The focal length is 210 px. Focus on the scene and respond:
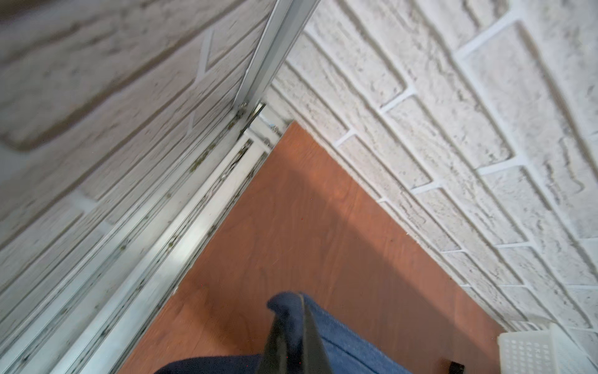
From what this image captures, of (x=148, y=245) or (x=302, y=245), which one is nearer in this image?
(x=148, y=245)

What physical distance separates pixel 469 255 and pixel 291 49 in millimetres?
504

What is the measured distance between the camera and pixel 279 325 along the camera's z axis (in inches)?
3.09

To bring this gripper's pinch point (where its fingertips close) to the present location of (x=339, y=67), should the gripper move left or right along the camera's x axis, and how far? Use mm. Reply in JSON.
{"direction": "right", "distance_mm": 62}

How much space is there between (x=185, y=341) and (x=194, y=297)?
38 mm

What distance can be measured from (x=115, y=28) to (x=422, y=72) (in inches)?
11.33

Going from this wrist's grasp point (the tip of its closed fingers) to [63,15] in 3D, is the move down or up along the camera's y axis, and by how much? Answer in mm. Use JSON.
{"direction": "up", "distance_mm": 99}

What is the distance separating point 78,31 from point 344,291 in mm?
355

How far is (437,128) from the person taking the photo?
285 millimetres

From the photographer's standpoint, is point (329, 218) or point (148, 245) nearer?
point (148, 245)

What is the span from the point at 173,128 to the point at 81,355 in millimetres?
209

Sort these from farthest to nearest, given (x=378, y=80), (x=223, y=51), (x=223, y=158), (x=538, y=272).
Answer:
(x=538, y=272) > (x=223, y=158) > (x=378, y=80) > (x=223, y=51)

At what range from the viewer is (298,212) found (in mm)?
318

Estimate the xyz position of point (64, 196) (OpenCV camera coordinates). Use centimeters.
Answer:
(-12.7, 0.1, 11.5)

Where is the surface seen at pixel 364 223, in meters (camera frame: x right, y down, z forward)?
(0.132, 0.052, 0.388)

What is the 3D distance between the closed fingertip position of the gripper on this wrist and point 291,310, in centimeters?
1.2

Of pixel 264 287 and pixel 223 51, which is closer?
pixel 223 51

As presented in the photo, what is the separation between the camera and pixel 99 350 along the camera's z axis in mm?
188

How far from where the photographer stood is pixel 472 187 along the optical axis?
1.072ft

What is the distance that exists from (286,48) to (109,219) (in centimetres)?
26.9

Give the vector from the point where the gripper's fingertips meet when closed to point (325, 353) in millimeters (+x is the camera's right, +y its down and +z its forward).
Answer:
(11, -3, -27)

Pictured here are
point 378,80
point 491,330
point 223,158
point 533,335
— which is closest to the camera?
point 378,80

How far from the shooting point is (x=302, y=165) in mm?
344

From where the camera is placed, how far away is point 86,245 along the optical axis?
19.5 cm

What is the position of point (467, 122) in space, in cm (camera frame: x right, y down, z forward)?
(22.2, -8.4, 26.5)

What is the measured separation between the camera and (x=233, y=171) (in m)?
0.302

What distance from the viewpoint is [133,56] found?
0.313ft
